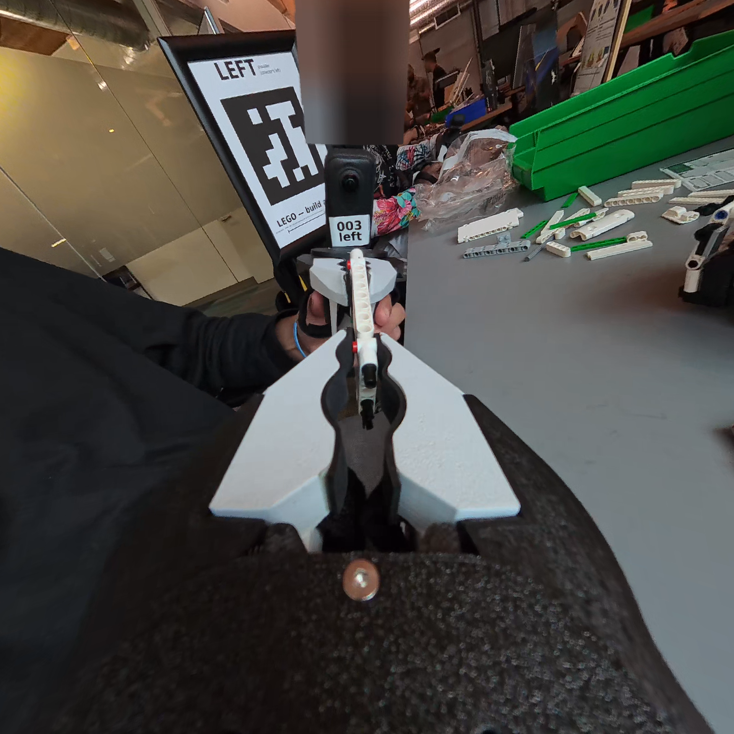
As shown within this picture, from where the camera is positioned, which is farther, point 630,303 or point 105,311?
point 105,311

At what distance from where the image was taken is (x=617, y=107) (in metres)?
0.405

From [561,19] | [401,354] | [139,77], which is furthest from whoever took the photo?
[561,19]

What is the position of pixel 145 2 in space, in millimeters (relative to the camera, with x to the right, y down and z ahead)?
(-1572, -2584, 2186)

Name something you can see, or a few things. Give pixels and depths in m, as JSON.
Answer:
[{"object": "green bin", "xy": [615, 131], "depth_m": 0.422}]

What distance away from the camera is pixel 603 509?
0.490 feet

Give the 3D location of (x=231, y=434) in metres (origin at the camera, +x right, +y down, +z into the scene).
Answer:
(-0.036, 0.018, 0.082)

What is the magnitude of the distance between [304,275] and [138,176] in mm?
2302

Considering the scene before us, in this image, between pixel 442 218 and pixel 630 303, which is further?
pixel 442 218

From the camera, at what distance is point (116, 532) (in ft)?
0.879

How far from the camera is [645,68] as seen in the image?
1.681 feet

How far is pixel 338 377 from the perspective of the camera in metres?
0.105

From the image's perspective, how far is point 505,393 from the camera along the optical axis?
0.228m

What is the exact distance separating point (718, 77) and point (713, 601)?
59.4cm

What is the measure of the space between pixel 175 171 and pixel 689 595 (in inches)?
109.81

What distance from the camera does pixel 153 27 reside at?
89.66 inches

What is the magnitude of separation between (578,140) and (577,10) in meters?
6.381

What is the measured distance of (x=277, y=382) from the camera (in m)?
0.100
